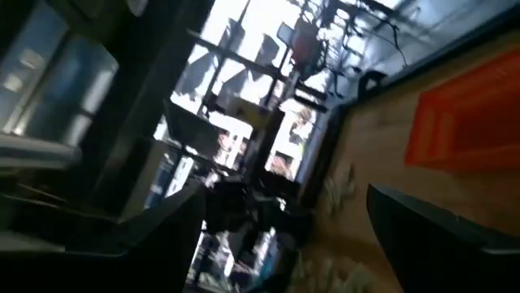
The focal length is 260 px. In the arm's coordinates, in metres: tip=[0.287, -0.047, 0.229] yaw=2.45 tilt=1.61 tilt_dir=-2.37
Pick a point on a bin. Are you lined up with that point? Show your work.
Bin: pixel (466, 118)
Going straight down, the gripper lands: right of the image
Gap right in the image ~ 0.094 m, after correcting for the viewing angle (in raw pixels, the point is left of the landing spot)
Gap up in the image ~ 0.228 m
Image right, in the arm's axes = (cos(yaw), sin(yaw)) = (cos(2.45), sin(2.45)) = (-0.770, 0.638)
Image up, in the arm's axes = (-sin(yaw), cos(yaw)) = (-0.638, -0.770)
Move = gap right * image right + gap up * image up = 0.094 * (-0.770, 0.638) + 0.228 * (-0.638, -0.770) = (-0.218, -0.116) m
New position = tip + move = (0.287, -0.047) + (-0.218, -0.116) = (0.069, -0.163) m
Length of the move = sqrt((-0.218)**2 + (-0.116)**2) = 0.247 m
Lined up (within 0.02 m)? 0.247 >= 0.02, so no
